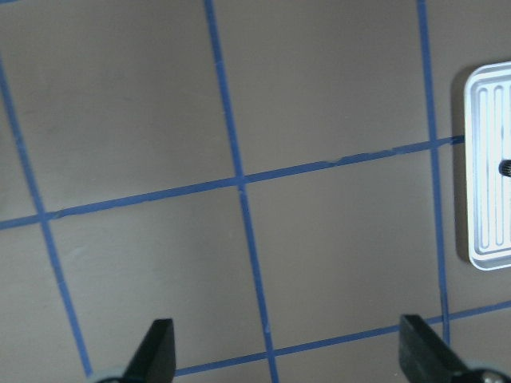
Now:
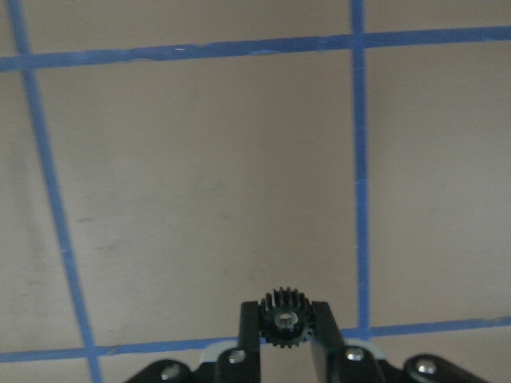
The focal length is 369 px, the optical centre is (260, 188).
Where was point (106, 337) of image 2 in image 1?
[53, 203]
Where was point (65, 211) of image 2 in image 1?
[14, 108]
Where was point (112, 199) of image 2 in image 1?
[46, 96]
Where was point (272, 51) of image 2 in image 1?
out of view
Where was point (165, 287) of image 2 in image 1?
[91, 160]
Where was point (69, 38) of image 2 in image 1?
out of view
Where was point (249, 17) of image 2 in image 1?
out of view
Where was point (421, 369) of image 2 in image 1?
on the gripper
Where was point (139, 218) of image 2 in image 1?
[66, 108]
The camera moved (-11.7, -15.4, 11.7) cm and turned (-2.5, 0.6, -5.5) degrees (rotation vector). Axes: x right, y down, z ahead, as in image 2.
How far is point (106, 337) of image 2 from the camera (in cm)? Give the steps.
In image 1: (53, 203)
Lens distortion: small
With the camera's turn undone = (53, 203) rotated by (2.5, -0.6, 5.5) degrees = (48, 167)
Disparity in y = 167 - 337 = -170 px
Pixels from centre = 167 - 188 = -21 px
Depth = (focal length * move down - pixels from centre * move ahead) / disparity = (369 * (-15.4) - (-21) * 11.7) / (-170) = (-5682.6 - (-245.7)) / (-170) = -5436.9 / (-170) = 32.0 cm
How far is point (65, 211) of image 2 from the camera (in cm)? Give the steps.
In image 1: (14, 108)
Lens distortion: small
With the camera's turn undone = (14, 108) rotated by (2.5, -0.6, 5.5) degrees = (15, 66)
Disparity in y = 66 - 211 = -145 px
Pixels from centre = 66 - 188 = -122 px
Depth = (focal length * move down - pixels from centre * move ahead) / disparity = (369 * (-15.4) - (-122) * 11.7) / (-145) = (-5682.6 - (-1427.4)) / (-145) = -4255.2 / (-145) = 29.3 cm
